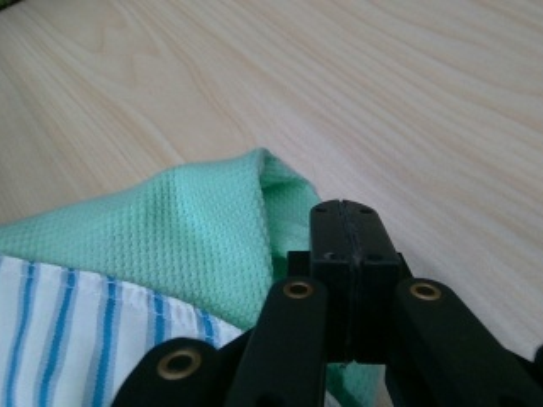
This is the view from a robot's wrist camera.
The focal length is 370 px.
**the point at x=370, y=284 vs the point at x=496, y=148, which is further away**
the point at x=496, y=148

**What is the depth value of the green cloth at x=190, y=229?**
0.103 m

**I wonder if the point at x=156, y=22 is further away from the camera than the point at x=501, y=304. (Y/N)**
Y

**Looking at this photo, would you say the point at x=65, y=194 is nearer to the camera than the point at x=253, y=224? (Y/N)**
N

**How far away does the point at x=435, y=56 sit from the point where this was shot?**
0.174 m

**need distance the point at x=501, y=304 to the green cloth at x=190, y=229**
0.105 m

**I need the actual distance from the point at x=65, y=194 to the point at x=156, y=22, not the on-screen one.**
0.117 m

